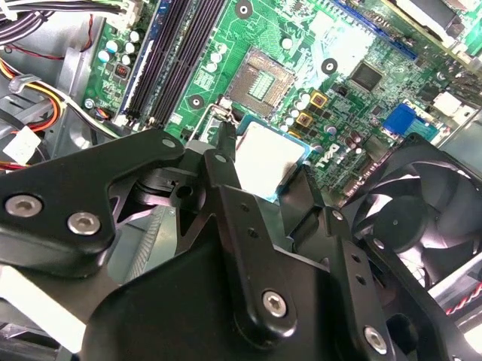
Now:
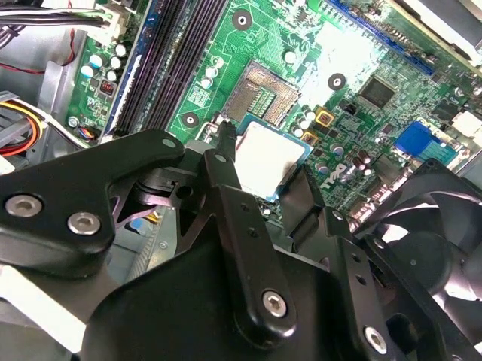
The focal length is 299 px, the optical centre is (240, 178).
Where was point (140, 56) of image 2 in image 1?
[152, 41]
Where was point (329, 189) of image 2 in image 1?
[323, 168]
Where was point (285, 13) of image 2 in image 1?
[282, 3]
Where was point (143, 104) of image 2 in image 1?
[153, 87]
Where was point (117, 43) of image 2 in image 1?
[131, 31]
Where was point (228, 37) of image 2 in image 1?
[231, 25]
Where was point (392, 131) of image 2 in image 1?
[381, 113]
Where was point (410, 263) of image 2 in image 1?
[393, 223]
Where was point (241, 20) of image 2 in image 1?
[242, 10]
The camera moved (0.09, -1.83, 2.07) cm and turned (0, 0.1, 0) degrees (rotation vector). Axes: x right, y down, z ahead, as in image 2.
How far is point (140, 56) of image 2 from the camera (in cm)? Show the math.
Same point in image 1: (152, 41)
Lens distortion: small
Corrected for the turn = (152, 41) rotated by (0, -0.1, 0) degrees = (151, 41)
Parallax in y = 41 - 56 = -15 px
Pixels from centre = 41 - 178 = -137 px
Depth = (focal length × move down - pixels from centre × move ahead) / parallax = (299 × (-1.83) - (-137) × 2.07) / (-15) = (-547.17 - (-283.59)) / (-15) = -263.58 / (-15) = 17.6 cm
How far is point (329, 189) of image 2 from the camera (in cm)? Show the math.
Same point in image 1: (323, 168)
Lens distortion: small
Corrected for the turn = (323, 168) rotated by (0, -0.1, 0) degrees = (322, 168)
Parallax in y = 168 - 189 = -21 px
Pixels from centre = 168 - 178 = -10 px
Depth = (focal length × move down - pixels from centre × move ahead) / parallax = (299 × (-1.83) - (-10) × 2.07) / (-21) = (-547.17 - (-20.7)) / (-21) = -526.47 / (-21) = 25.1 cm
